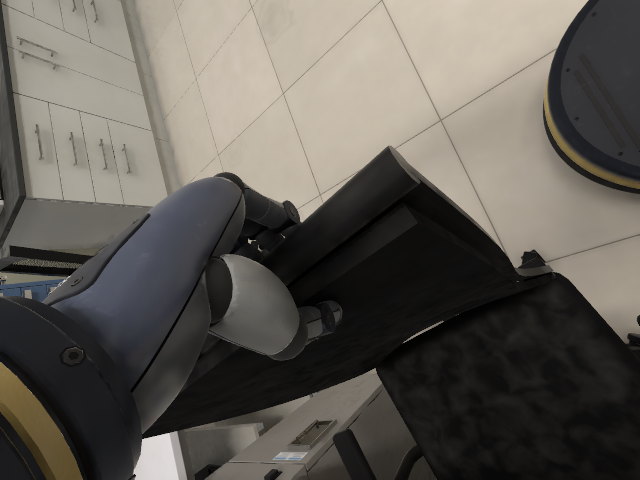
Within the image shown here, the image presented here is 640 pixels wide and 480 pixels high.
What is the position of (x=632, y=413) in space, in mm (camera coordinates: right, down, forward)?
(509, 283, 478)

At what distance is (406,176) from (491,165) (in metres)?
1.079

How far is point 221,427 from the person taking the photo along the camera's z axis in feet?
3.849

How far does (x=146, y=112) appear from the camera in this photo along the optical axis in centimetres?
207.5

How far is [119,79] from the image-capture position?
2.010 meters

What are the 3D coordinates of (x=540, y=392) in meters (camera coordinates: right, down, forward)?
(0.411, 0.284, 0.547)

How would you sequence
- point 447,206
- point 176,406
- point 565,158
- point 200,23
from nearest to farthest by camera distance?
point 447,206 → point 176,406 → point 565,158 → point 200,23

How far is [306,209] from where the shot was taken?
147.6cm

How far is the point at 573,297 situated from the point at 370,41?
1233mm

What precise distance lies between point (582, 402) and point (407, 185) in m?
0.652

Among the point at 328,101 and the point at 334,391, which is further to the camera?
the point at 328,101

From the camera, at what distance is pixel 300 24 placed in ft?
4.854

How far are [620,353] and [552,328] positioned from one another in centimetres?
9.4

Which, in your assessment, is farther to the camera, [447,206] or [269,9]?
[269,9]

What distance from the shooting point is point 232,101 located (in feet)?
5.864

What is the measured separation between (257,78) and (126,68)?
115.4 cm

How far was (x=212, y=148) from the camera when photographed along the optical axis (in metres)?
1.907

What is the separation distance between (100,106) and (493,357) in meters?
2.368

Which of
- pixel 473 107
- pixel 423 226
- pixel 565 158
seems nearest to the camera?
pixel 423 226

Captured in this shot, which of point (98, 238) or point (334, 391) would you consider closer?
point (334, 391)

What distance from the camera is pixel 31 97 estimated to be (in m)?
1.551

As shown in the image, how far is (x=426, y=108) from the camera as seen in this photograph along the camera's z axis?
1135mm

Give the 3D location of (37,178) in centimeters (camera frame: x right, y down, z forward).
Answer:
(-137.5, -29.9, 142.8)
